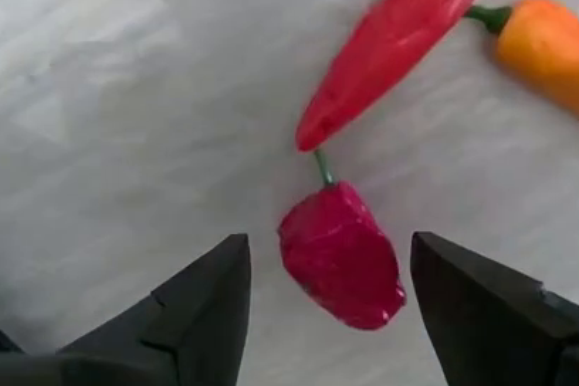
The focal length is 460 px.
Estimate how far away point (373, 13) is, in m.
0.093
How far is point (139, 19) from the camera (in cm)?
9.6
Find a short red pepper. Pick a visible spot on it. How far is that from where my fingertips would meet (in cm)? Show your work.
Where the fingertips would meet: pixel (328, 257), depth: about 11.0 cm
Short red pepper: pixel (339, 254), depth: about 10.1 cm
Forward = object depth - fingertip depth = 10.1 - 11.0 = -0.9 cm
Right of the fingertips: about 0.2 cm
Down from the fingertips: about -0.2 cm
Distance = sqrt(forward^2 + right^2 + down^2) = sqrt((-0.9)^2 + 0.2^2 + (-0.2)^2) = 0.9 cm
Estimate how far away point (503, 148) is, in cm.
11.5
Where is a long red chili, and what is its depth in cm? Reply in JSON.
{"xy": [396, 30], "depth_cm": 8.9}
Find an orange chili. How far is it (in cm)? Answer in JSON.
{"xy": [569, 53], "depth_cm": 9.3}
